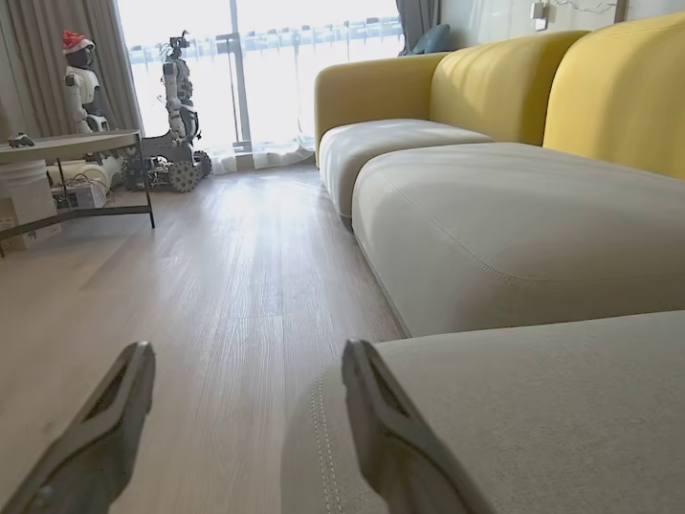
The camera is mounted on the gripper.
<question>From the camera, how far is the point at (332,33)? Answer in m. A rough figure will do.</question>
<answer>3.7 meters</answer>
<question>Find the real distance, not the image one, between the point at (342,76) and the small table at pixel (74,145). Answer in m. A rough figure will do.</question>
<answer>1.6 meters</answer>
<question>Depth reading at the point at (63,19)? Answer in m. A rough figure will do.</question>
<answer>3.1 meters</answer>
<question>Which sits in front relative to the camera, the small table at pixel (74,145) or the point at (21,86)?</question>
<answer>the small table at pixel (74,145)</answer>
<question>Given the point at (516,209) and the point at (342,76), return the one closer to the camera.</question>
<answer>the point at (516,209)</answer>
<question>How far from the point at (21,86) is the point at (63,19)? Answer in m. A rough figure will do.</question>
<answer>0.6 meters</answer>
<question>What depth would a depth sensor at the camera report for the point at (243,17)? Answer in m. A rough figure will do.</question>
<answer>3.5 meters</answer>
